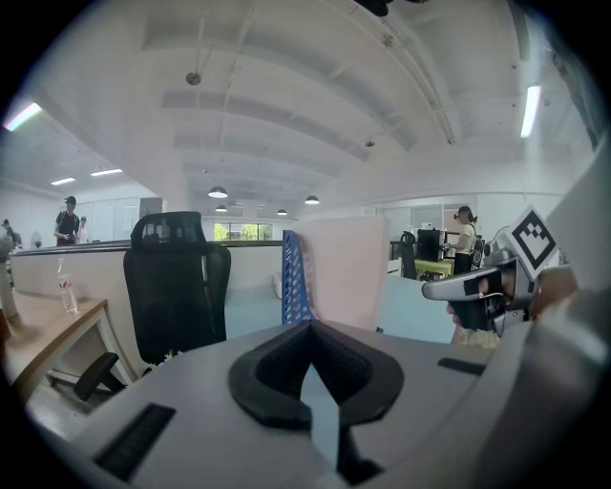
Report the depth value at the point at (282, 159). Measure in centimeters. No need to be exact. About 366 centimeters.
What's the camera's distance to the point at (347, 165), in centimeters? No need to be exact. About 410 centimeters.
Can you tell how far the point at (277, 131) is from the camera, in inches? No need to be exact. Roughly 108 inches.
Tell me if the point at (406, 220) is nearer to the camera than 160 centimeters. No
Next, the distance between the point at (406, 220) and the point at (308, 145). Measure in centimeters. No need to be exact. About 349 centimeters apart.
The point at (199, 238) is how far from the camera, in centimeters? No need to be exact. Roughly 50 centimeters from the viewpoint.
